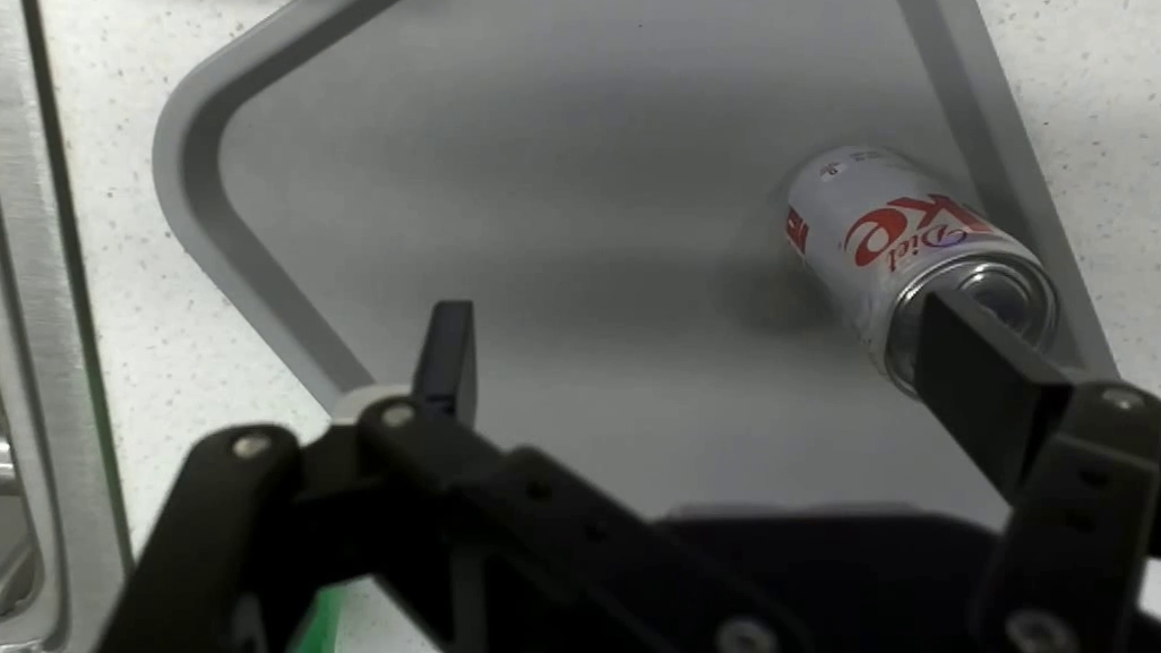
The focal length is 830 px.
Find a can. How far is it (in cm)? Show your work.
Pixel: (888, 241)
Endpoints: (841, 314), (981, 215)
Size in the image = √((981 - 841)² + (314 - 215)²) = 171 px
True size ≈ 5.2 cm
Depth = focal length · true size / size in the image = 830 · 5.2 / 171 = 25.2 cm
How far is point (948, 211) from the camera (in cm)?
26.0
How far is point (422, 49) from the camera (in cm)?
31.6
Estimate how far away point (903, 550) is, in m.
0.088
